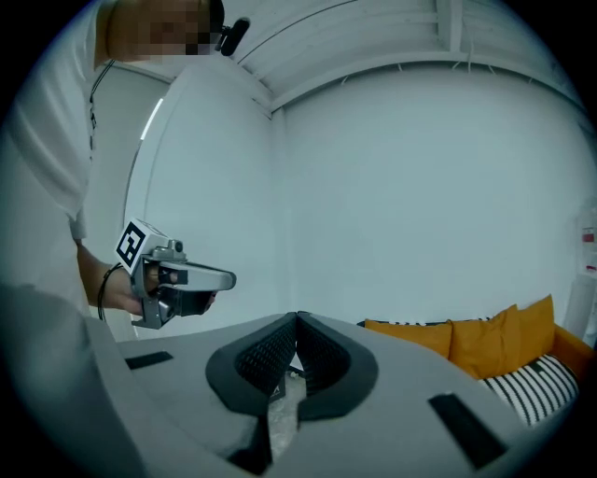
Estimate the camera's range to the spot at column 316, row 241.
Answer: ~1.096 m
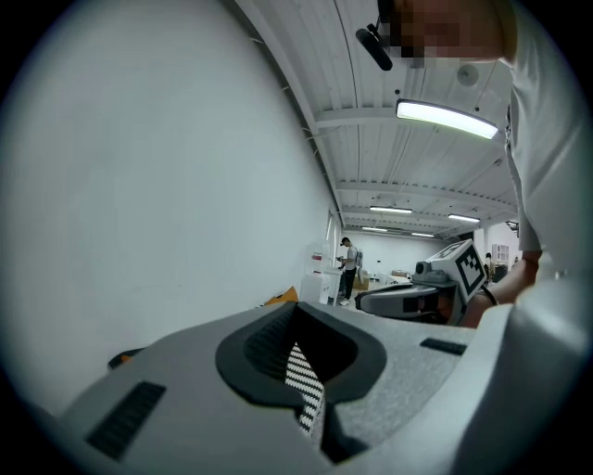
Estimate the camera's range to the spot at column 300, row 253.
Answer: ~1.837 m
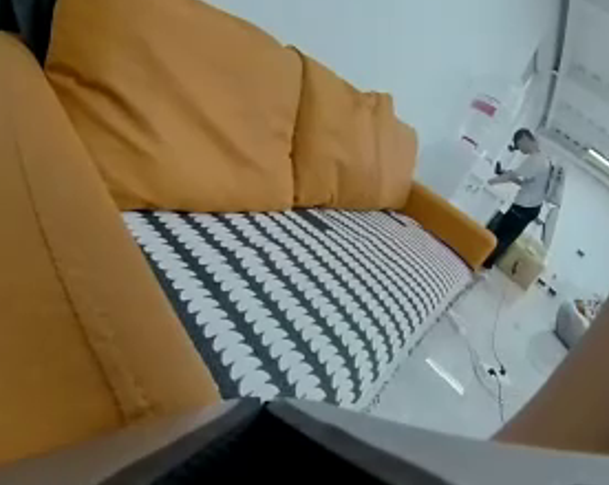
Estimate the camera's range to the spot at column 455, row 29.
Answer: ~1.440 m
